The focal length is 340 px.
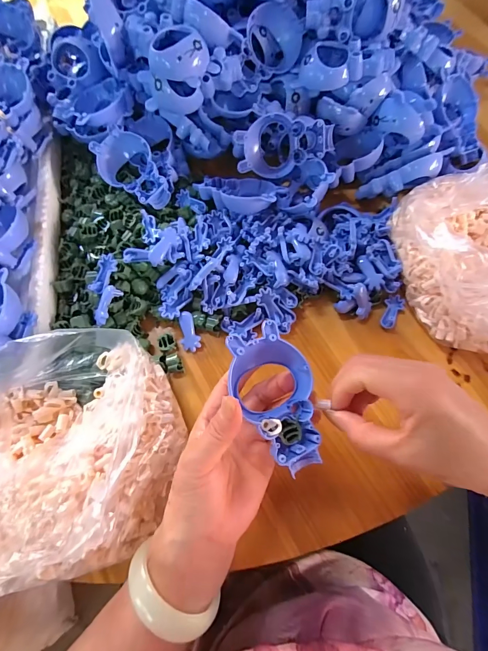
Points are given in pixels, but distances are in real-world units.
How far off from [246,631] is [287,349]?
26.3cm

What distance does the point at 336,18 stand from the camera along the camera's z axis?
1.143 ft

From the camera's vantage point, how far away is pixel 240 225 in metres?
0.378

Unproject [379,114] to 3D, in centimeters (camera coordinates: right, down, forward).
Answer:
(14.7, -22.9, 37.1)

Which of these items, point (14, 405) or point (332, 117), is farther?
point (332, 117)

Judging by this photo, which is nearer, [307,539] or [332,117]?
[307,539]

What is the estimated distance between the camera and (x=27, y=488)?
259mm

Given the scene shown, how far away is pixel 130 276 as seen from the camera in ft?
1.163

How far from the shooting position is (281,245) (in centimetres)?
34.5

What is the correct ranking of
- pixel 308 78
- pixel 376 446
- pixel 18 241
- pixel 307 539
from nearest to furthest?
pixel 376 446
pixel 307 539
pixel 18 241
pixel 308 78

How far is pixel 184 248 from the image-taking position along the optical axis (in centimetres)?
35.0

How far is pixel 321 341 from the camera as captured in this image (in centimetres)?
34.8

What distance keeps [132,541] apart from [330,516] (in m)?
0.165

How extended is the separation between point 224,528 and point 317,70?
435 millimetres

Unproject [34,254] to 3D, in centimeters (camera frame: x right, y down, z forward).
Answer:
(-21.0, -7.1, 34.3)

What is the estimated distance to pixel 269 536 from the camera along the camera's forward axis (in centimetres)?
28.8

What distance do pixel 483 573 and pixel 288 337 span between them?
0.964 m

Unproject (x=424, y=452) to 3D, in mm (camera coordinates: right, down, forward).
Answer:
(109, 76, 207)

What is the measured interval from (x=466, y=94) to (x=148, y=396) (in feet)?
1.613

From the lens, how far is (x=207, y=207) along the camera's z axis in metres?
0.383

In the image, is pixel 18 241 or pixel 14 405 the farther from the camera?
pixel 18 241

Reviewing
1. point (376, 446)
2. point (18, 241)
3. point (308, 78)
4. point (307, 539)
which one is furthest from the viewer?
point (308, 78)

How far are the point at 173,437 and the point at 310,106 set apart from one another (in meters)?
0.381
